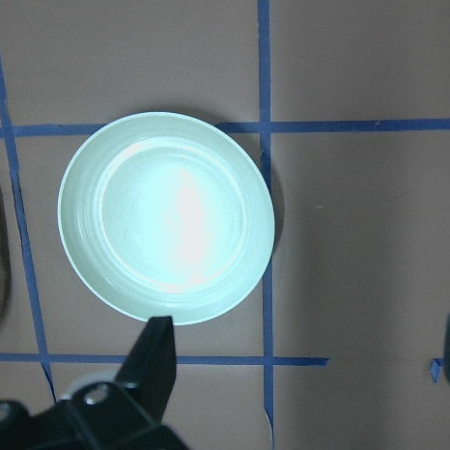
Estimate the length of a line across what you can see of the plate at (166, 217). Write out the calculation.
Real span ~ 19.6 cm
Edges: (58, 218), (273, 218)
Apparent span = 273 - 58 = 215 px
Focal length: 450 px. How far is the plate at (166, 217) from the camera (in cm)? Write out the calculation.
Depth = focal length * real span / apparent span = 450 * 19.6 / 215 = 41.0 cm
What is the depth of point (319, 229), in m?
0.426
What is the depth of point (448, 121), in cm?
39.5
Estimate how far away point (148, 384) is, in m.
0.116
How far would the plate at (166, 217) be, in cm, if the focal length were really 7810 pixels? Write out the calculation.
Depth = focal length * real span / apparent span = 7810 * 19.6 / 215 = 712.0 cm
